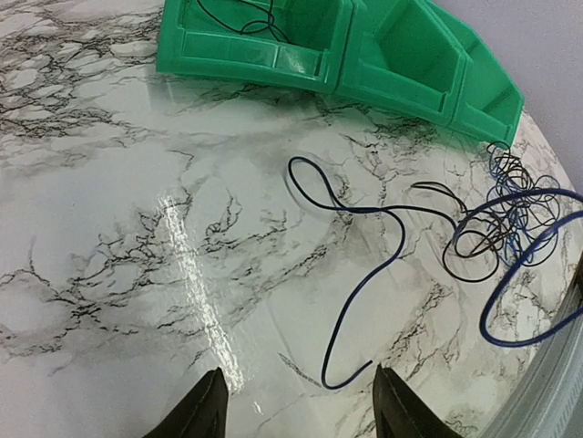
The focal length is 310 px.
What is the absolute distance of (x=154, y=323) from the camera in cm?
12.8

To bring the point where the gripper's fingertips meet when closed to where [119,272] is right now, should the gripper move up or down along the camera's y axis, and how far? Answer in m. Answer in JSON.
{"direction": "up", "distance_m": 0.030}

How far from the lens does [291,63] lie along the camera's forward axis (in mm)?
181

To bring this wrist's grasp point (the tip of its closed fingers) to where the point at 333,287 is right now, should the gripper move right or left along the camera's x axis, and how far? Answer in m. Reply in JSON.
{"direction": "right", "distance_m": 0.020}

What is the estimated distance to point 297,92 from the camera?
0.228 m

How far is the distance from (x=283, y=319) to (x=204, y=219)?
0.219 ft

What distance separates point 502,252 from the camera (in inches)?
9.86

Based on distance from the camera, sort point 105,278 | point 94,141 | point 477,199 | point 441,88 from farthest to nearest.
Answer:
point 477,199, point 441,88, point 94,141, point 105,278

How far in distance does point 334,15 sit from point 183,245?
176 mm

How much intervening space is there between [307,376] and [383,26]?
36.5 cm

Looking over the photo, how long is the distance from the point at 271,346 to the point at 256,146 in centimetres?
12.0

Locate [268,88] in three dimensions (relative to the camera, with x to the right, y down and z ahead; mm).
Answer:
(-22, -104, 218)

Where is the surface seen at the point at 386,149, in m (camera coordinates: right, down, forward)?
(0.073, -0.062, 0.239)

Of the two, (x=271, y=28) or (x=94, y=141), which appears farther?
(x=271, y=28)

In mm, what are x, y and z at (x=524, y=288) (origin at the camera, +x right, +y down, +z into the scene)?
(227, 63, 245)

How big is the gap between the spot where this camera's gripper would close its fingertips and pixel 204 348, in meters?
0.059

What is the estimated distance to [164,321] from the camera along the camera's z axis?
0.130 m

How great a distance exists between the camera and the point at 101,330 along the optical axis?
0.117 m

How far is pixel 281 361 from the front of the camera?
0.142m

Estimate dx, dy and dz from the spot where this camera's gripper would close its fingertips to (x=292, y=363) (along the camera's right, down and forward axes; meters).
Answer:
(-0.003, 0.016, 0.051)

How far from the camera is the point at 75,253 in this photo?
0.125m

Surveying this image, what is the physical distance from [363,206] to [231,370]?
0.431ft

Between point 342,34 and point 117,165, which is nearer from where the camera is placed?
point 117,165

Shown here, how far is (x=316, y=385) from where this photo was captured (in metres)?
0.143

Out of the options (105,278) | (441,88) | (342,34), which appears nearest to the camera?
(105,278)

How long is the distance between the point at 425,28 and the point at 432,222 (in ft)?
0.643
